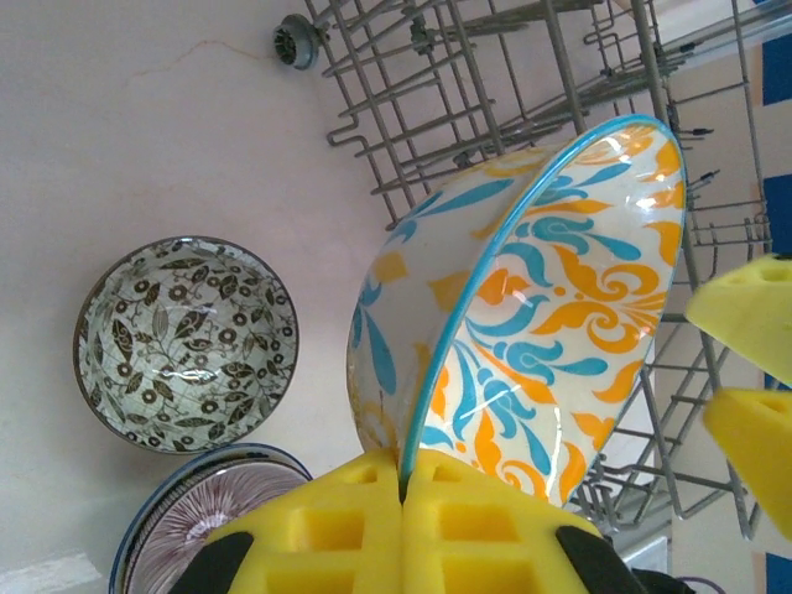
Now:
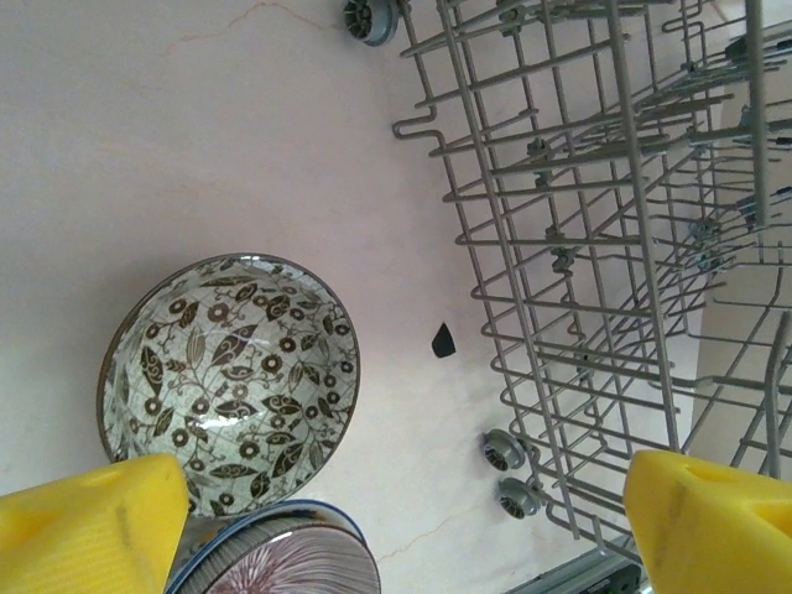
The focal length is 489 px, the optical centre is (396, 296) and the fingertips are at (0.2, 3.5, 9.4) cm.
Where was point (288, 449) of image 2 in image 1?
[242, 404]
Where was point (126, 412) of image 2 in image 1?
[100, 370]
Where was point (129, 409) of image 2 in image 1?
[103, 369]
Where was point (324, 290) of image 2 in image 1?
[262, 266]
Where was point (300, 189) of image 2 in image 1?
[246, 191]
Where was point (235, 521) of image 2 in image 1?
[194, 458]
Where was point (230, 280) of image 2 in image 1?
[185, 263]
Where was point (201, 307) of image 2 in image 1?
[162, 288]
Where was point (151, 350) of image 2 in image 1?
[121, 323]
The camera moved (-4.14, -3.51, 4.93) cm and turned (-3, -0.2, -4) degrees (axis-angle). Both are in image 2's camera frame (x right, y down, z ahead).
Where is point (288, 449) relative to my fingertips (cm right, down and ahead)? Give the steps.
Same point in image 1: (242, 404)
Lens distortion: small
Without the rotation = (242, 404) rotated by (3, 0.2, 4) degrees = (239, 367)
Shift in y = 367 − 449 = -82 px
Pixels from centre = 367 − 296 = 71 px
Depth = (focal length × move down − pixels from centre × move ahead) / shift = (489 × (-3.51) − 71 × 4.93) / (-82) = (-1716.39 − 350.03) / (-82) = -2066.42 / (-82) = 25.2 cm
Right of the camera = (x − centre x) × depth / focal length = (288 − 396) × 25.2 / 489 = -5.6 cm
Down from the camera = (y − centre y) × depth / focal length = (449 − 296) × 25.2 / 489 = 7.9 cm
Offset = (right, down, depth) − fingertips = (-5.6, 7.9, 25.2) − (0.2, 3.5, 9.4) = (-5.8, 4.4, 15.8) cm
Between the fingers? no
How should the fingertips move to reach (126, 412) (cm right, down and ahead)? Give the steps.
Same point in image 1: (100, 370)
Lens distortion: small
Without the rotation = (100, 370) rotated by (3, 0.2, 4) degrees = (100, 323)
Shift in y = 323 − 412 = -89 px
Pixels from centre = 323 − 296 = 27 px
Depth = (focal length × move down − pixels from centre × move ahead) / shift = (489 × (-3.51) − 27 × 4.93) / (-89) = (-1716.39 − 133.11) / (-89) = -1849.5 / (-89) = 20.8 cm
Right of the camera = (x − centre x) × depth / focal length = (126 − 396) × 20.8 / 489 = -11.5 cm
Down from the camera = (y − centre y) × depth / focal length = (412 − 296) × 20.8 / 489 = 4.9 cm
Offset = (right, down, depth) − fingertips = (-11.5, 4.9, 20.8) − (0.2, 3.5, 9.4) = (-11.7, 1.4, 11.4) cm
Between the fingers? no
